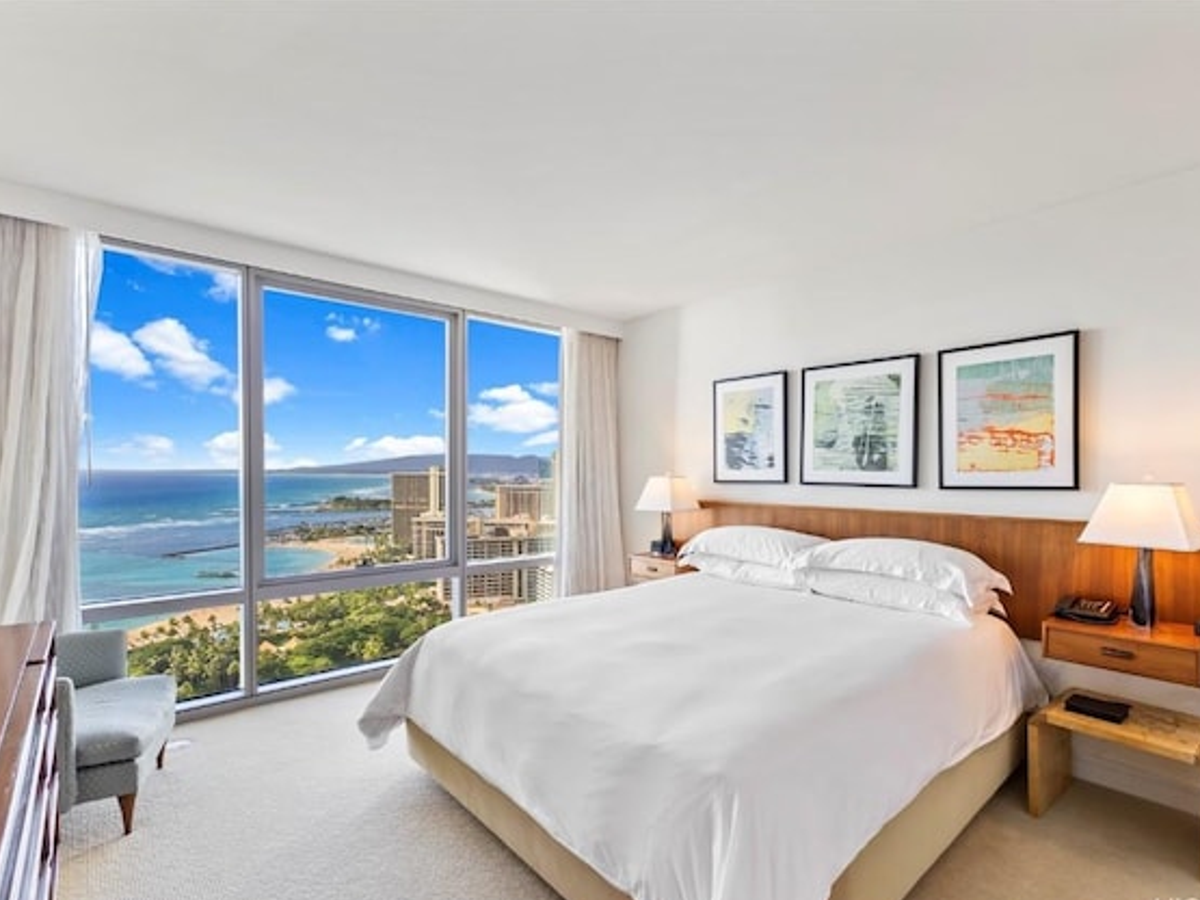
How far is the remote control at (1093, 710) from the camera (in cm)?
236.9
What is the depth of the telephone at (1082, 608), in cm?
253.5
